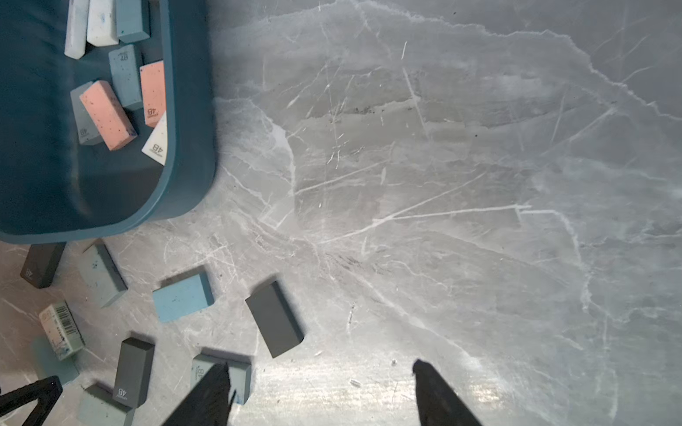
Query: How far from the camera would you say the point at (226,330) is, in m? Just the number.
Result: 0.224
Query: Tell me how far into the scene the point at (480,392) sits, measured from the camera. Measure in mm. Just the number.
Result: 199
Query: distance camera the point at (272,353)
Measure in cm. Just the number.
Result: 20.9
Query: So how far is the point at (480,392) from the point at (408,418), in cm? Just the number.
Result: 5.0
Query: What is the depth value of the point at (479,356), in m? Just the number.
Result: 0.200
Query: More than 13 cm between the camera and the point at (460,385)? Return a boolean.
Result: True
